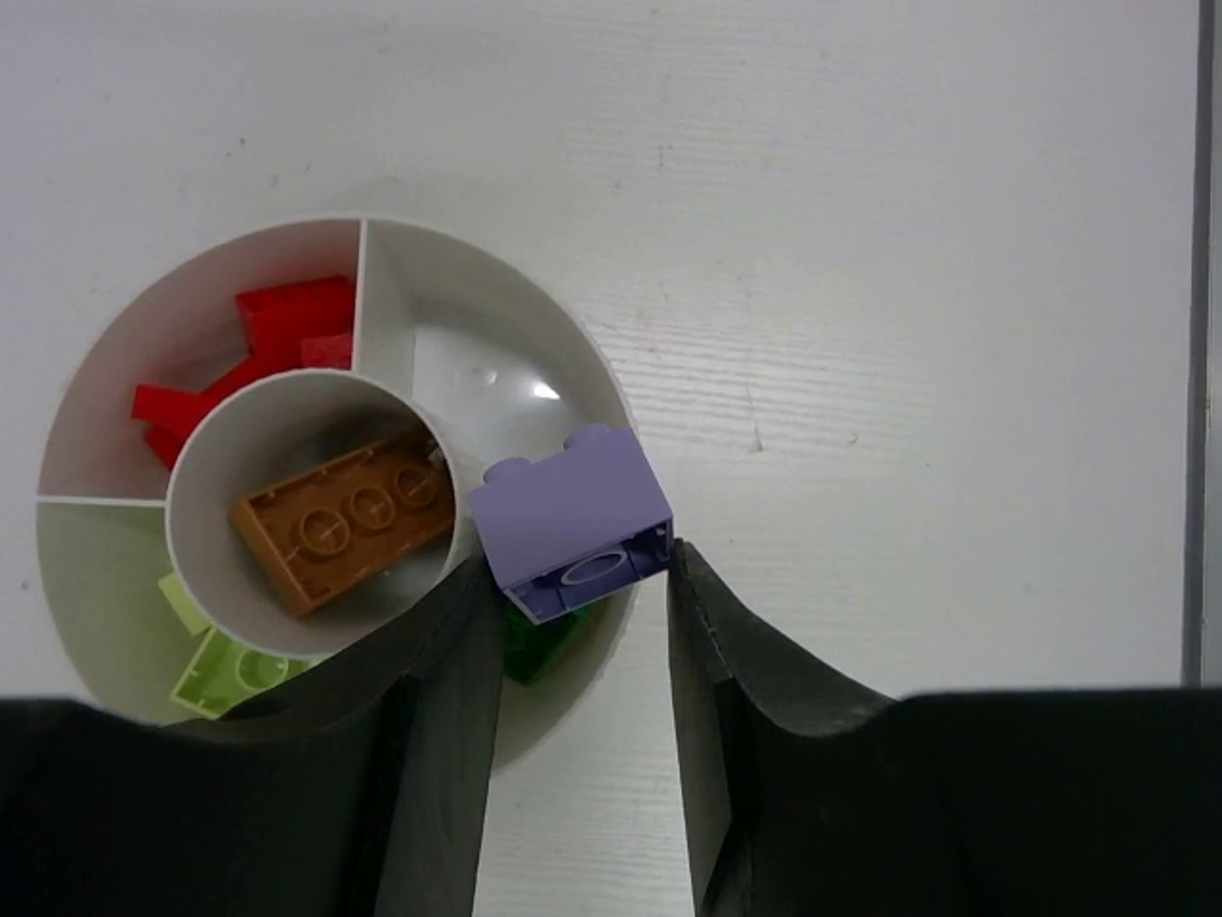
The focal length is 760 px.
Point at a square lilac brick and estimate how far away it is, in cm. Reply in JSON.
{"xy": [569, 524], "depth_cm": 12.7}
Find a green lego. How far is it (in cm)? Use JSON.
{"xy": [537, 644], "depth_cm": 22.4}
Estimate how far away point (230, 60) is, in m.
0.278
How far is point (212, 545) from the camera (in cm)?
16.9
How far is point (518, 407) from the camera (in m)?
0.278
